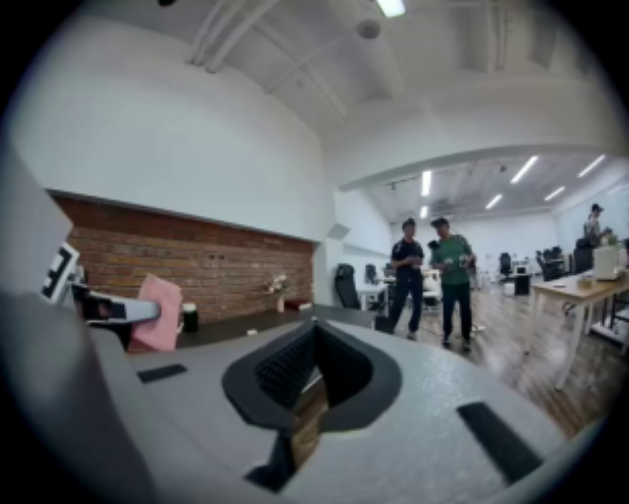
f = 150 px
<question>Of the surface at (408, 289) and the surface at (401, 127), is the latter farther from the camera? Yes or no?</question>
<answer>no</answer>
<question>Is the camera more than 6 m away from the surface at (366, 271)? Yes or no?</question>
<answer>no</answer>
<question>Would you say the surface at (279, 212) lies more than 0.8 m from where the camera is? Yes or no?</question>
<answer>yes</answer>
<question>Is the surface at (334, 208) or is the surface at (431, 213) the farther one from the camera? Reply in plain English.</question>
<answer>The surface at (431, 213) is the farther one.</answer>
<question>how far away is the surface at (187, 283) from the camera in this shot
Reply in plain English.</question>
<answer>Maybe 0.74 m.</answer>
